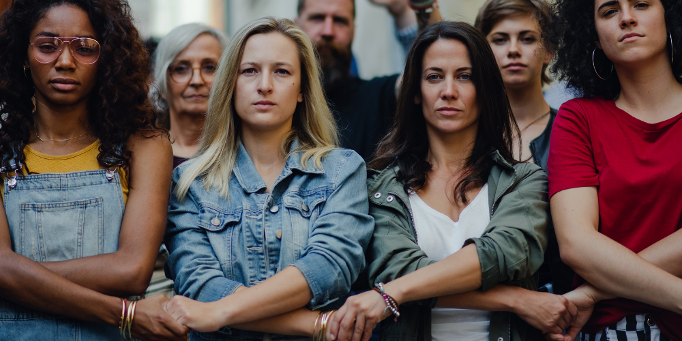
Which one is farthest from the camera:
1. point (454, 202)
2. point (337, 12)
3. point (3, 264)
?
point (337, 12)

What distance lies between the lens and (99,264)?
7.30 ft

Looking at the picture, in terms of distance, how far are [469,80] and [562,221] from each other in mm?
754

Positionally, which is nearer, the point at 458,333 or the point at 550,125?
the point at 458,333

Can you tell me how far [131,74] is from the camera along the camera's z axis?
257cm

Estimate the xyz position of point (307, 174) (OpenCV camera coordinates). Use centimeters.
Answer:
(-15, 2, 251)

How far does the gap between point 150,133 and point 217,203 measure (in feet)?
1.44

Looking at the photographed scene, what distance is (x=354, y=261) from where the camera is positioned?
232cm

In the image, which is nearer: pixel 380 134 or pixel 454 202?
pixel 454 202

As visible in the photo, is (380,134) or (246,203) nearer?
(246,203)

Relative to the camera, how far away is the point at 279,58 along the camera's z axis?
2.64m

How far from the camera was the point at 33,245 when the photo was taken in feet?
7.38

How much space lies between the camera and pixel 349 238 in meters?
2.32

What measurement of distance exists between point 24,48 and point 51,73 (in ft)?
0.73

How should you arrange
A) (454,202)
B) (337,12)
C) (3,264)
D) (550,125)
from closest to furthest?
1. (3,264)
2. (454,202)
3. (550,125)
4. (337,12)

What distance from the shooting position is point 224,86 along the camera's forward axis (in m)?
2.66

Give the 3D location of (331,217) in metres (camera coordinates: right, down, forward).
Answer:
(-0.04, 0.19, 2.35)

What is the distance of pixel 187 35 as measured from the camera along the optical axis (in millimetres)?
3861

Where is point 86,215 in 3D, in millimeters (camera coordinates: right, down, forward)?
(-1011, 177, 2301)

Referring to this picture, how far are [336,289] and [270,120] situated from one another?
2.67 feet

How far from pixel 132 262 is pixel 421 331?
119 centimetres

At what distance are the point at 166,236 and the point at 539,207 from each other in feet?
5.25

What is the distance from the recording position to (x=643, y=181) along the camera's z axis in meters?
2.29
